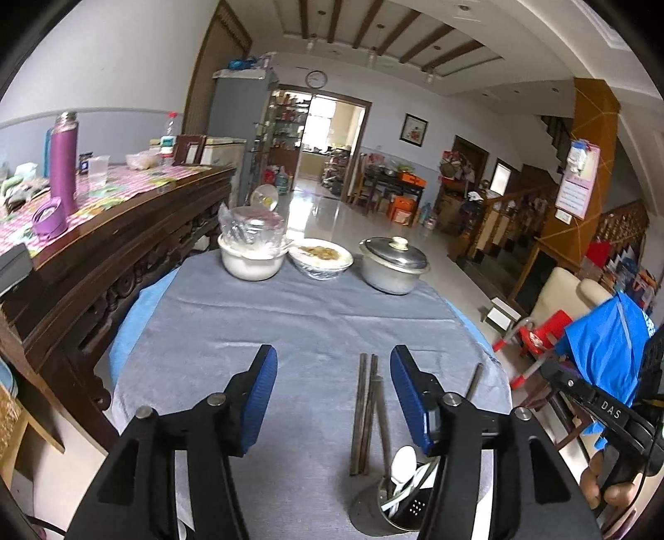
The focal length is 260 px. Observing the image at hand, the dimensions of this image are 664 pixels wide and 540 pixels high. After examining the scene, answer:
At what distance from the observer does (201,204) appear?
0.71 metres

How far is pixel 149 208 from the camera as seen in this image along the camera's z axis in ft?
1.34

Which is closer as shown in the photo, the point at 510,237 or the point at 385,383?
the point at 385,383

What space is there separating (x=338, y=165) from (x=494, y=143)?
3.54 metres

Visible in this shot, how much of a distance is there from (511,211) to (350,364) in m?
3.62

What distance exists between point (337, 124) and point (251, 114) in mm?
2498

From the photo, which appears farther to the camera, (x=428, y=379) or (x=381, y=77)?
(x=381, y=77)

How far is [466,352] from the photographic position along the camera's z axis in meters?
0.56

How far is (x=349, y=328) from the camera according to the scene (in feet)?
1.78

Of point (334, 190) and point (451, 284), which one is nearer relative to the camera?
point (451, 284)

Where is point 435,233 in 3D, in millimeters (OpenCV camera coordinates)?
(1935, -960, 4381)

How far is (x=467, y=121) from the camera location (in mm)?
3863

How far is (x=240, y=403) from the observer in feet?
0.26

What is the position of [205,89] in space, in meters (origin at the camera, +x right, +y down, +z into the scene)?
(-1.381, -2.149, 1.915)

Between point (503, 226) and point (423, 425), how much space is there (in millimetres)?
3787

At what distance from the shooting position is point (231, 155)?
1.93 meters

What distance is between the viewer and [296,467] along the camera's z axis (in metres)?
0.27
